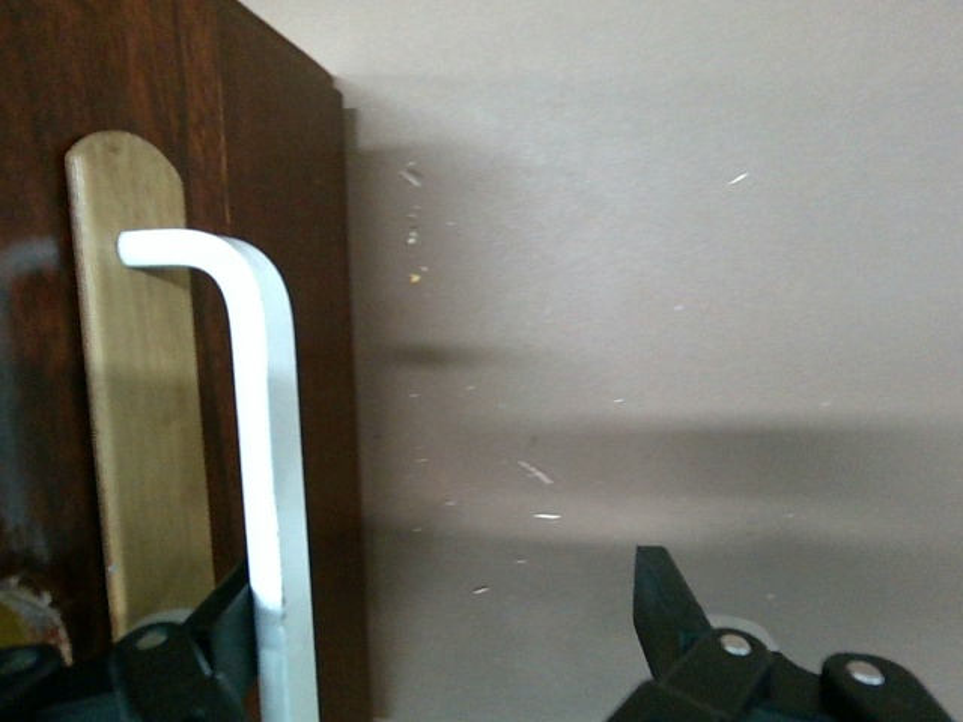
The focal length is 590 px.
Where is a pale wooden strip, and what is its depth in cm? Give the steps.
Location: (125, 187)
Opposite edges: (120, 133), (165, 608)
Size in pixels = sqrt((165 - 120)**2 + (608 - 133)**2) = 477 px
Physical size ~ 12.1 cm
Distance = focal length * physical size / size in pixels = 590 * 12.1 / 477 = 15.0 cm
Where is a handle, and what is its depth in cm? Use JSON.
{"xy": [249, 282], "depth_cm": 12.4}
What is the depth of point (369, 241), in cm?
27.1
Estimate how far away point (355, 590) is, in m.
0.278
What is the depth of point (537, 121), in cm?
24.7
